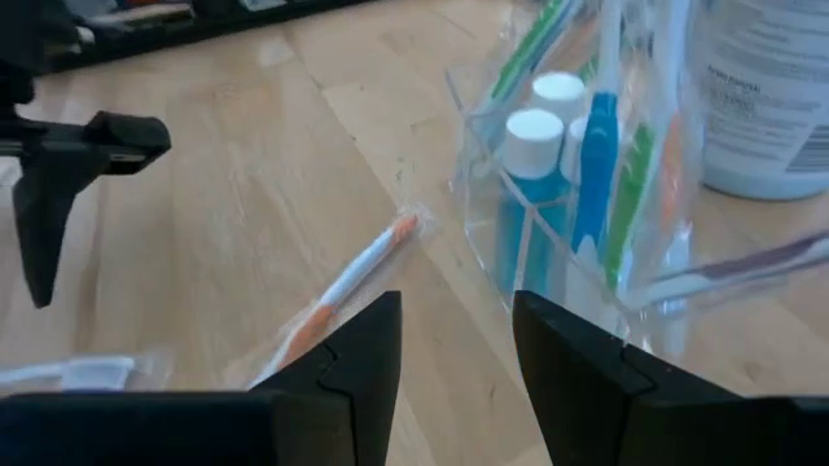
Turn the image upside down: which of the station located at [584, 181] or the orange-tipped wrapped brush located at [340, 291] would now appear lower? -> the station
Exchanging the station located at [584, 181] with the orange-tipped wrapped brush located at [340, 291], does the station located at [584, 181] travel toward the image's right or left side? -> left
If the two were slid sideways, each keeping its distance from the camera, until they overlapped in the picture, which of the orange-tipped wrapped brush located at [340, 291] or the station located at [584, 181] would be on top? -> the station
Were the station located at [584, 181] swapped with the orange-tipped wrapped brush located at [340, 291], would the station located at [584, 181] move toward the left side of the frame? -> yes
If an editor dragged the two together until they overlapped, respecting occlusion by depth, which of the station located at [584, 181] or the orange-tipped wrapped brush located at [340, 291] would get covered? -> the orange-tipped wrapped brush
